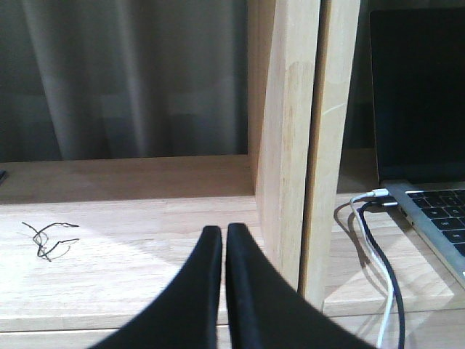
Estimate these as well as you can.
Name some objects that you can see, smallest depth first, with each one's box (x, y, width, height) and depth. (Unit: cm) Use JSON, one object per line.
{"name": "black cable", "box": [357, 201, 48, 148], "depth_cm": 30.4}
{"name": "wooden shelf", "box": [323, 150, 142, 198], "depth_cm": 30.9}
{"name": "black cable", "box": [22, 222, 57, 40], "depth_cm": 36.8}
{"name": "wooden shelf", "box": [0, 156, 262, 176], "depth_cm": 41.4}
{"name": "laptop", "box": [370, 8, 95, 279], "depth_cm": 45.9}
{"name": "dark gray curtain", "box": [0, 0, 246, 161], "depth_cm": 58.3}

